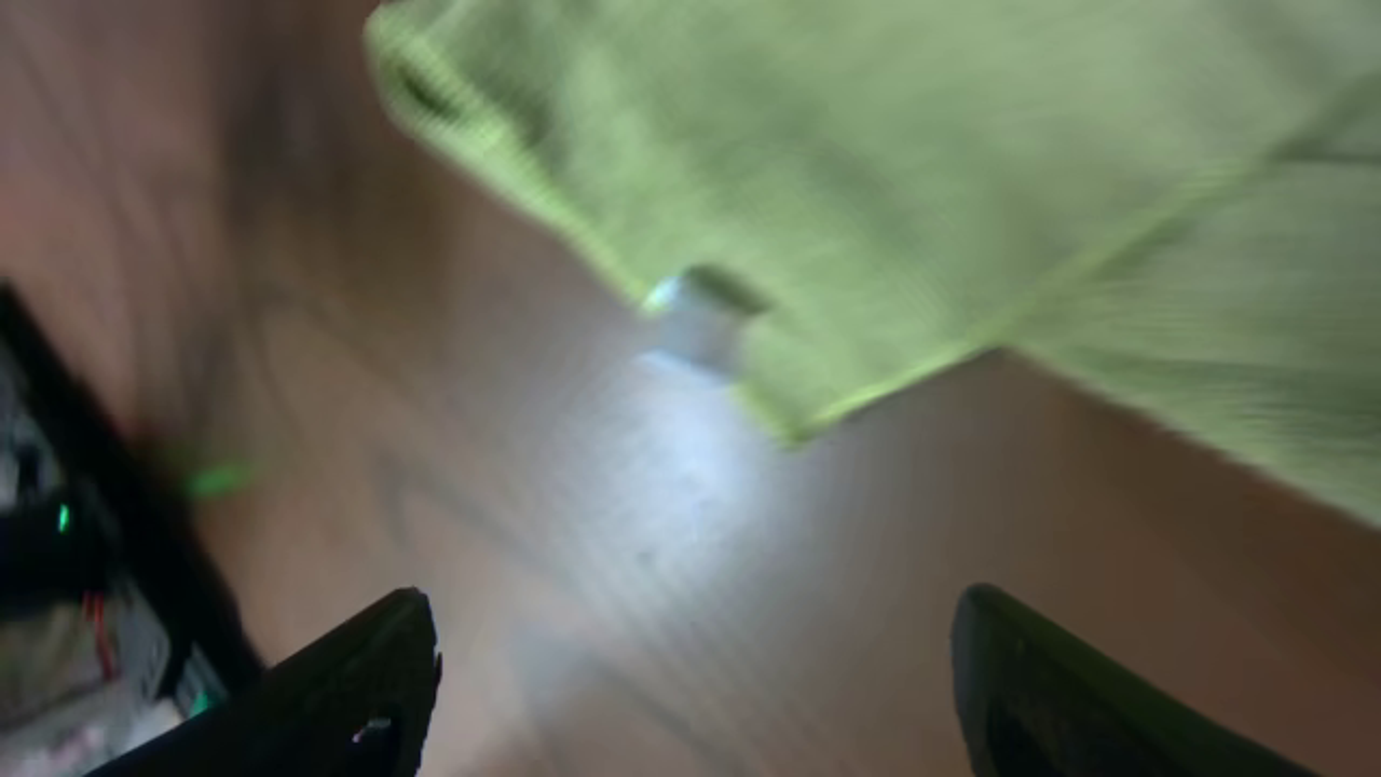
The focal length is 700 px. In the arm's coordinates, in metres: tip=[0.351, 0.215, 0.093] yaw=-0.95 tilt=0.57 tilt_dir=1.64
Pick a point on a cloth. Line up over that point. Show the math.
Cloth: at (937, 165)
Spot straight below the gripper: (873, 469)
Gap right in the image ≈ 0.013 m
Gap up in the image ≈ 0.077 m
Image right, in the arm's axes = (cos(yaw), sin(yaw)) = (cos(-0.95), sin(-0.95)) = (0.582, -0.813)
Image up, in the arm's axes = (-sin(yaw), cos(yaw)) = (0.813, 0.582)
Move = gap right × image right + gap up × image up = 0.013 × (0.582, -0.813) + 0.077 × (0.813, 0.582) = (0.070, 0.034) m
New position = tip + move = (0.351, 0.215) + (0.070, 0.034) = (0.421, 0.249) m
Length of the move = √(0.070² + 0.034²) = 0.078 m
Lined up before the move (within 0.02 m)? 0.078 ≥ 0.02, so no
